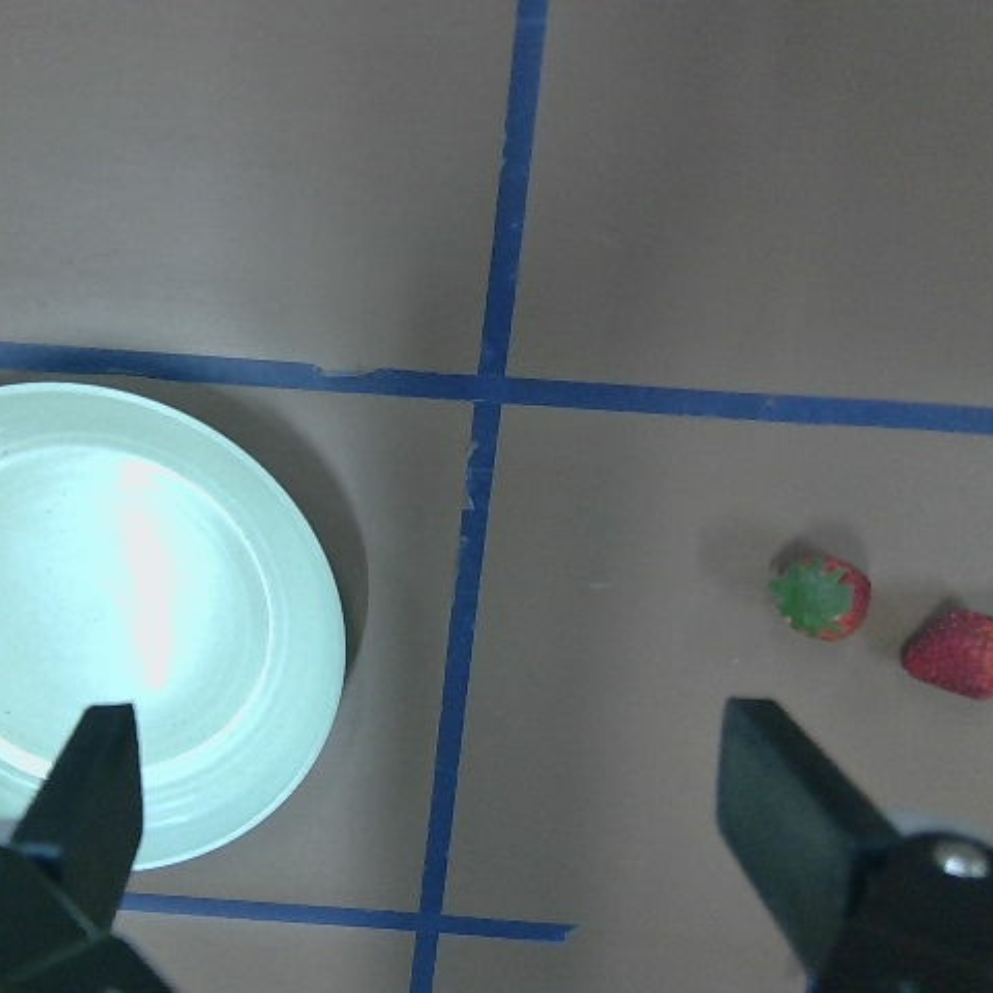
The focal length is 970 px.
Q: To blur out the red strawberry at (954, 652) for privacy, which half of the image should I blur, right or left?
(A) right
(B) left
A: (A)
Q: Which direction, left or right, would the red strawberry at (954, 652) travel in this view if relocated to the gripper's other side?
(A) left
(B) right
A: (A)
